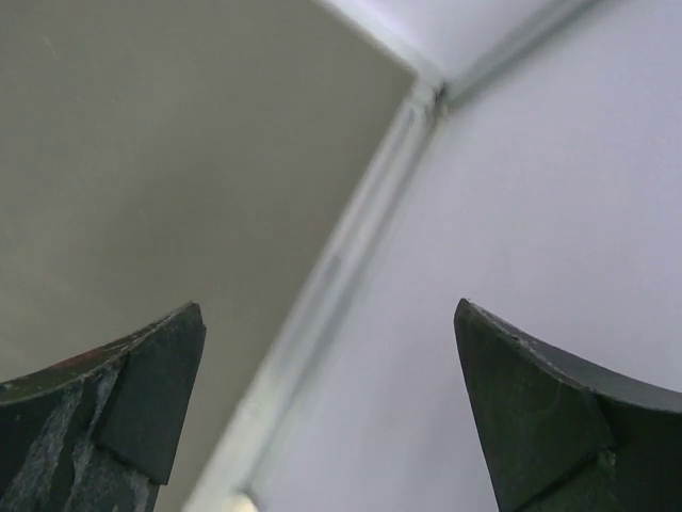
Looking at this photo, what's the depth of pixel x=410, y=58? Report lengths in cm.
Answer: 51.2 cm
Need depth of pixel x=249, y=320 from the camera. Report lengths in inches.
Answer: 16.1 in
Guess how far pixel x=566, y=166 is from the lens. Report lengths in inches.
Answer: 11.4 in
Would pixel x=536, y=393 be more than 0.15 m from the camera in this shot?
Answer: no
